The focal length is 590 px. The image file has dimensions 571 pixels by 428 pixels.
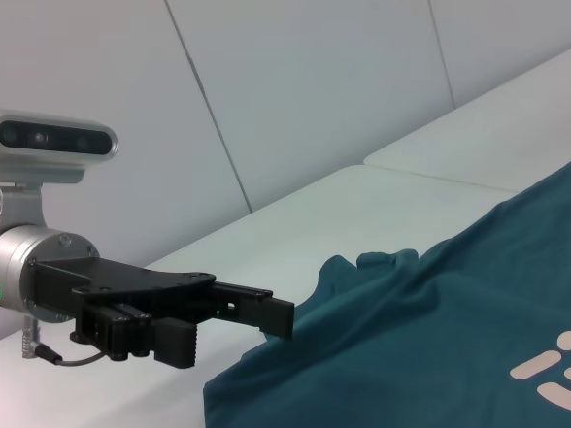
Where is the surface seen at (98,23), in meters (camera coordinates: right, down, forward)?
(-0.232, -0.236, 0.742)

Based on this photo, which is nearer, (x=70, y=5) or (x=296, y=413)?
(x=296, y=413)

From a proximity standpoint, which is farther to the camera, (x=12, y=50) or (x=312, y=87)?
(x=312, y=87)

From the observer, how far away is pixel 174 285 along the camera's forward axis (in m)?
0.33

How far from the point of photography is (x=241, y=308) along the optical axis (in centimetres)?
35.7

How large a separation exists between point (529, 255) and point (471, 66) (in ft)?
1.88

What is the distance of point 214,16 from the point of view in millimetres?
799

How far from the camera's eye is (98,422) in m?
0.49

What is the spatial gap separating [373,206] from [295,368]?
0.972 feet

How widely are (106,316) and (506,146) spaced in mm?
583

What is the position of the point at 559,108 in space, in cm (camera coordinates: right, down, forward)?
(35.9, -13.9, 77.6)

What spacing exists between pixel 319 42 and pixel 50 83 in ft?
1.22

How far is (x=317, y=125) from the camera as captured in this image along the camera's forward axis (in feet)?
2.94

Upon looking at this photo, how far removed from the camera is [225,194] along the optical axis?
869 millimetres

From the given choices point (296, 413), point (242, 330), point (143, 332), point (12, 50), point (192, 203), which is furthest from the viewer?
point (192, 203)

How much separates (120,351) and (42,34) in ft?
1.87

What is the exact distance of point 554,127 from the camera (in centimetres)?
72.1

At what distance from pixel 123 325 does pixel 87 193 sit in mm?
554

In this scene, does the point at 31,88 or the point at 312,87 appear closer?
the point at 31,88

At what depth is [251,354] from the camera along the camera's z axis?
0.47 meters

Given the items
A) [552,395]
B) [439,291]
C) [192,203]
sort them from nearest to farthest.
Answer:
[552,395] → [439,291] → [192,203]

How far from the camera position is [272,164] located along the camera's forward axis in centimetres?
88.6

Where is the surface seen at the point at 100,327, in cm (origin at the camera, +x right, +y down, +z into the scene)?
(-8.8, 5.4, 28.3)
